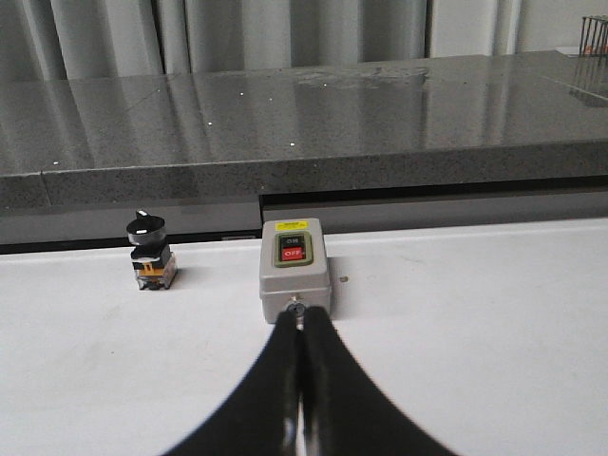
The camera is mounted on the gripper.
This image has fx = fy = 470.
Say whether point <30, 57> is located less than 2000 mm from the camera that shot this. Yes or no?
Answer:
yes
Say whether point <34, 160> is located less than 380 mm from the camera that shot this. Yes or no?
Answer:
no
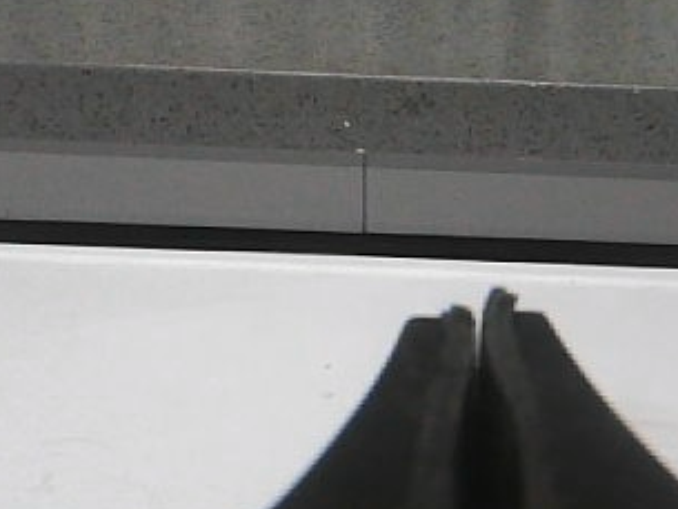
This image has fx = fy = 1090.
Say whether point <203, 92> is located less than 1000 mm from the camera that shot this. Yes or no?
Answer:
yes
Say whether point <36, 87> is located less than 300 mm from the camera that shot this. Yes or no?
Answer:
no
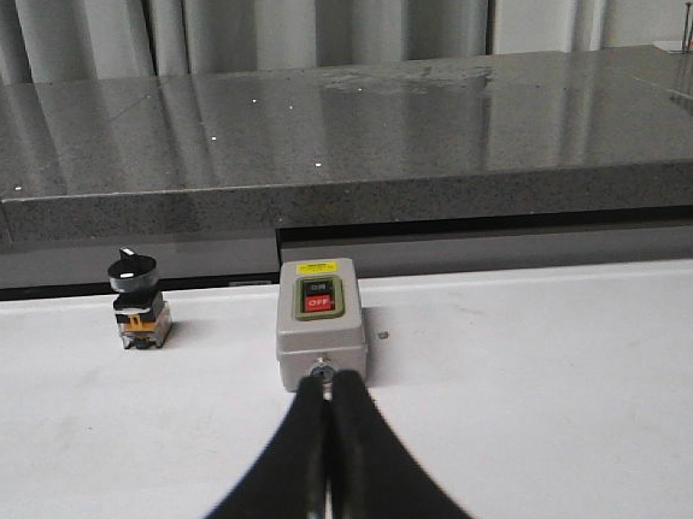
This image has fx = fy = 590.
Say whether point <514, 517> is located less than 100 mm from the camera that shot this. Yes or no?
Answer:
no
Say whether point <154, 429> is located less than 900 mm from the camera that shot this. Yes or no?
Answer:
yes
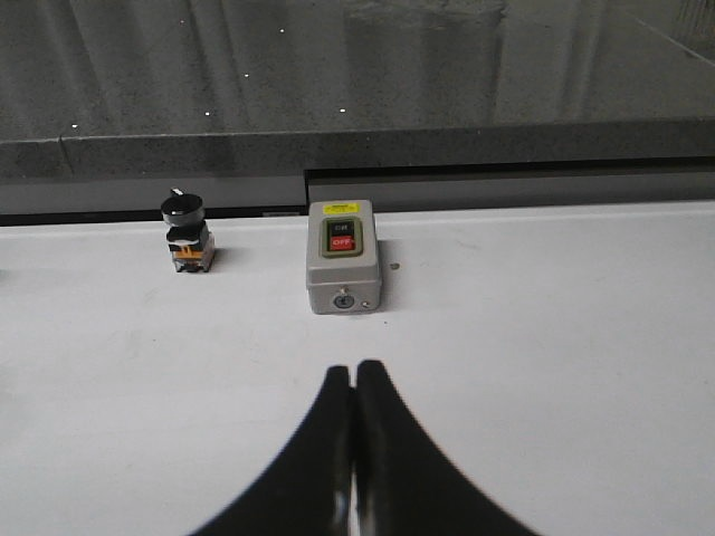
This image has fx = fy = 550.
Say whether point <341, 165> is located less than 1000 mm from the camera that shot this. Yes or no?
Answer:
yes
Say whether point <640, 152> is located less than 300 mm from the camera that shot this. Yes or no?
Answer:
no
